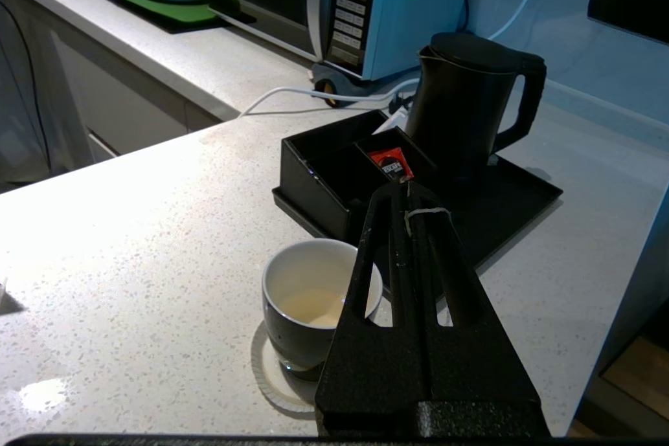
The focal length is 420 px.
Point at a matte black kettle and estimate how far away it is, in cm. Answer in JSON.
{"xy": [472, 68], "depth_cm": 48.0}
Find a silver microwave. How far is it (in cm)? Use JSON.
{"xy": [357, 24], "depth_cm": 73.4}
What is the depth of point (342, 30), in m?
0.76
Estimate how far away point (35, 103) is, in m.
1.39
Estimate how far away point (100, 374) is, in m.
0.34
